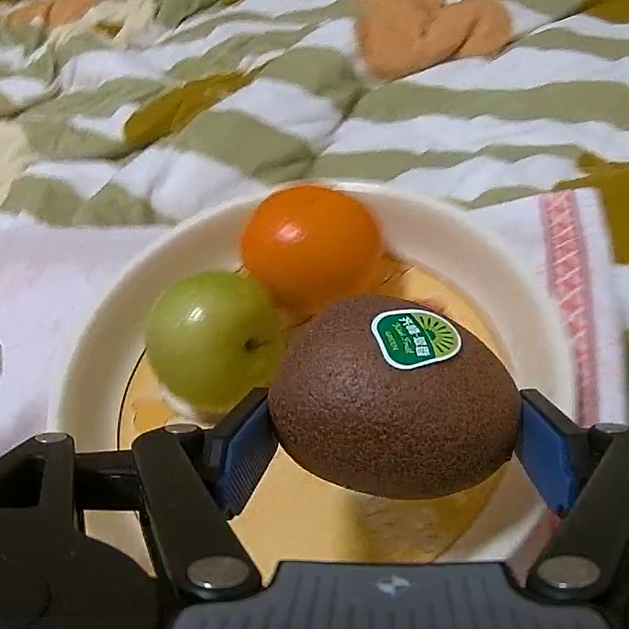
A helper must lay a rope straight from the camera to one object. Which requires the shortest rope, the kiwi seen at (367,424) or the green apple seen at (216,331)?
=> the kiwi
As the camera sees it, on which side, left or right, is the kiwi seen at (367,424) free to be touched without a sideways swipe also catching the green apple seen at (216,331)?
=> right
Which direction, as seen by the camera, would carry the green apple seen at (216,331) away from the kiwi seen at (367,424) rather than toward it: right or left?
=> left
